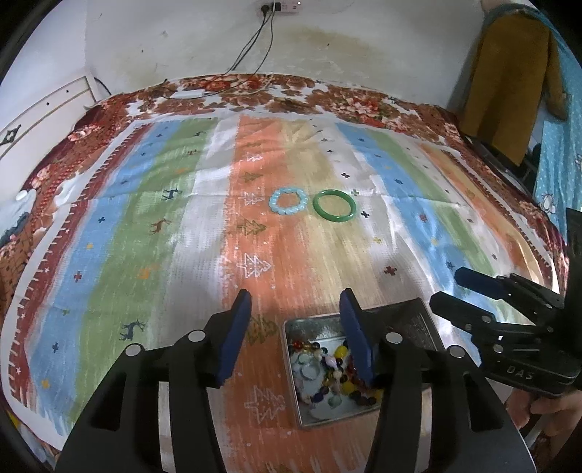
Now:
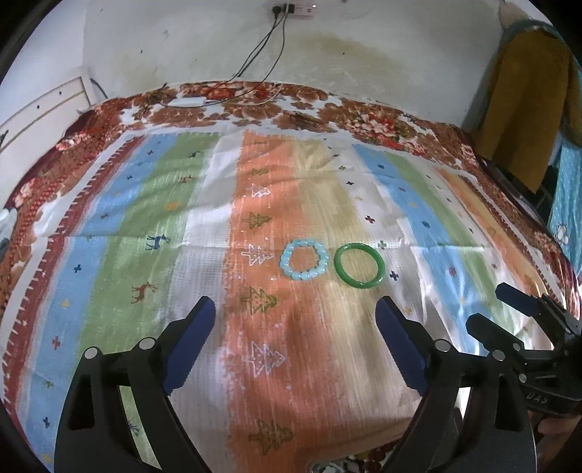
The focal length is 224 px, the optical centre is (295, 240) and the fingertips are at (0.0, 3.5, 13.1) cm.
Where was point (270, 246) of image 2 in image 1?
[261, 193]
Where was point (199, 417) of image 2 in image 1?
[197, 306]
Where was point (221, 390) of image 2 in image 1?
[218, 286]
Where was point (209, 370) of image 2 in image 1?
[209, 271]
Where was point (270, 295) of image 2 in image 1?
[260, 224]
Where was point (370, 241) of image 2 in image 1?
[344, 189]
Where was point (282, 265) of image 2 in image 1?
[270, 204]
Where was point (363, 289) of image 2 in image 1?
[337, 222]
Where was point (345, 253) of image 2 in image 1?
[322, 197]
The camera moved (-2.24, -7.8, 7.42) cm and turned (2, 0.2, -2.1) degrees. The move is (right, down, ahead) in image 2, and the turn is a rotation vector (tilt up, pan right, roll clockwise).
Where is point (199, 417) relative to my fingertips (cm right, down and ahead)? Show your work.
Match in image 1: (197, 306)
Lens distortion: too large to triangulate
Estimated depth ~ 13.8 cm
Right of the camera ~ -8.4 cm
Down from the camera ~ 15.7 cm
From the fingertips = (right, down, depth) - fingertips = (-8.4, 15.7, 13.8) - (0.0, 3.5, 13.1) = (-8.4, 12.2, 0.7) cm
Between the fingers? no
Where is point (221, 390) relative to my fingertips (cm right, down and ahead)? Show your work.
Match in image 1: (218, 286)
Lens distortion: too large to triangulate
Estimated depth ~ 16.3 cm
Right of the camera ~ -6.7 cm
Down from the camera ~ 13.7 cm
From the fingertips = (right, down, depth) - fingertips = (-6.7, 13.7, 16.3) - (0.0, 3.5, 13.1) = (-6.7, 10.2, 3.2) cm
Between the fingers? no
